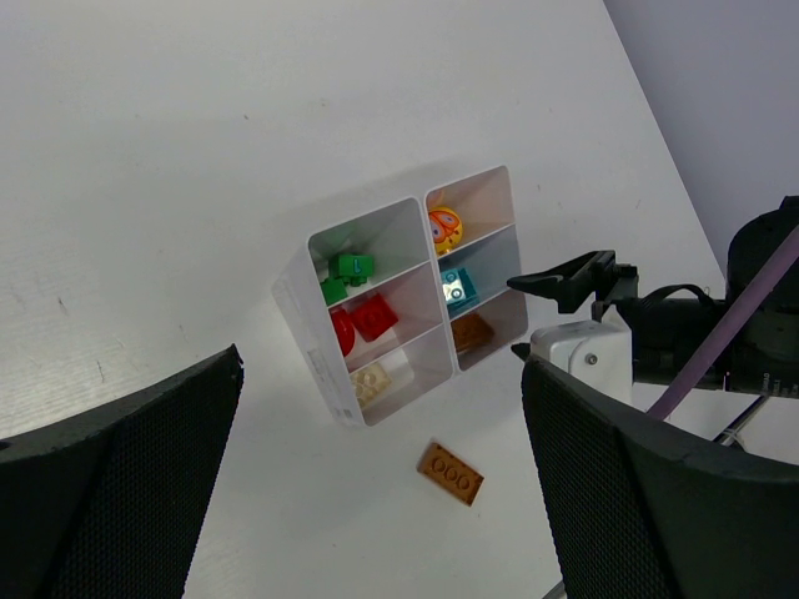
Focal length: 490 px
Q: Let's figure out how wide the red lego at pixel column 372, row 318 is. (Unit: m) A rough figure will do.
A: Approx. 0.04 meters.
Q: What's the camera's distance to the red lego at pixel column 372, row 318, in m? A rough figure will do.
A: Approx. 0.45 meters.
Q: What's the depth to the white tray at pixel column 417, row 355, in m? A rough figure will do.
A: Approx. 0.46 meters.
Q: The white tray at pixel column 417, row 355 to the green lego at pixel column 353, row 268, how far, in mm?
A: Approx. 100 millimeters.
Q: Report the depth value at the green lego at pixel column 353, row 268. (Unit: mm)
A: Approx. 434 millimeters.
